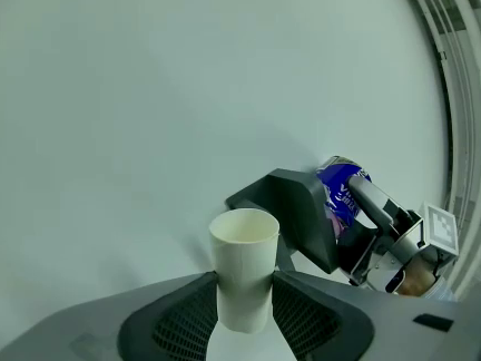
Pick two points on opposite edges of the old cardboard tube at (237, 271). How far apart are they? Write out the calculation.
Real span: about 3.4 cm
Endpoints: (215, 271), (273, 271)
Apparent span = 273 - 215 = 58 px
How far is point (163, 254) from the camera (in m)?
0.229
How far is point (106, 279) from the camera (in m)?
0.203
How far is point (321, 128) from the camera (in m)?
0.280
